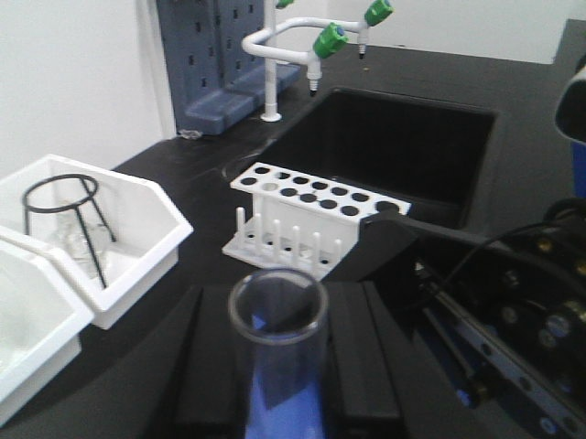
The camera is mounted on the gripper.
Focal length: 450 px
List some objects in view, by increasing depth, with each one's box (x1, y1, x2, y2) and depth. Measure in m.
1. white plastic bin: [0, 241, 93, 426], 0.468 m
2. white test tube rack: [222, 162, 411, 280], 0.558 m
3. white plastic bin: [0, 155, 193, 329], 0.599 m
4. white lab faucet: [242, 0, 393, 122], 0.885 m
5. black sink: [255, 88, 496, 229], 1.005 m
6. blue plastic panel: [157, 0, 299, 134], 1.007 m

